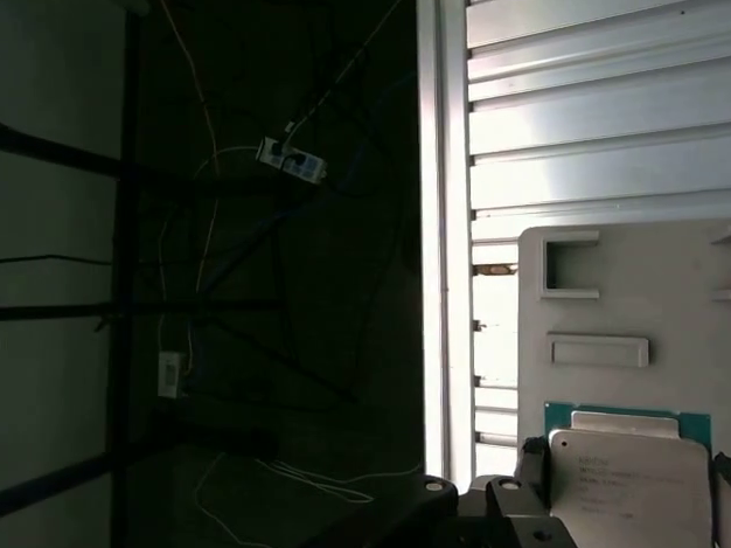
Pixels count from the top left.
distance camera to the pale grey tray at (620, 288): 26.9 centimeters
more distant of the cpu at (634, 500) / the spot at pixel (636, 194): The spot at pixel (636, 194)
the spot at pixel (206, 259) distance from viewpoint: 133.0 centimeters
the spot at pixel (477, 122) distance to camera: 30.8 centimeters
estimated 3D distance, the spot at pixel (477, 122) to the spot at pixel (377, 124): 88.9 centimeters
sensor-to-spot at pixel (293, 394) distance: 122.4 centimeters
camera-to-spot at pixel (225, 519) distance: 129.9 centimeters
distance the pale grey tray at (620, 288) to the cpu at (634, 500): 16.5 centimeters
